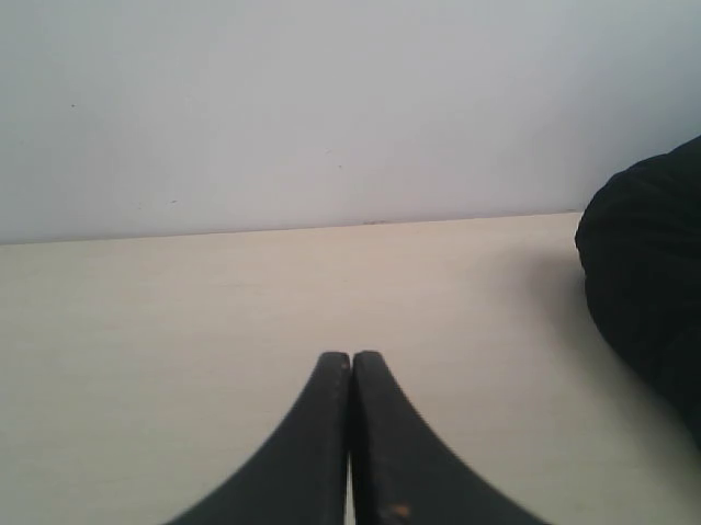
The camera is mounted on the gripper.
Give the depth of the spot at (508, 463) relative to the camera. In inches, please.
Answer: approx. 14.6in
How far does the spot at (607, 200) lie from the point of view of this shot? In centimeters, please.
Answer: approx. 47.4cm
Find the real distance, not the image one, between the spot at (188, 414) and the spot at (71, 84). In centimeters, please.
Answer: approx. 40.7cm
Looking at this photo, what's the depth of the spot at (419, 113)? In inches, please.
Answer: approx. 25.5in
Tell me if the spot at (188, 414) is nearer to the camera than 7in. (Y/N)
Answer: N
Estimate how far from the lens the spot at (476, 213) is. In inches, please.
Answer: approx. 29.0in
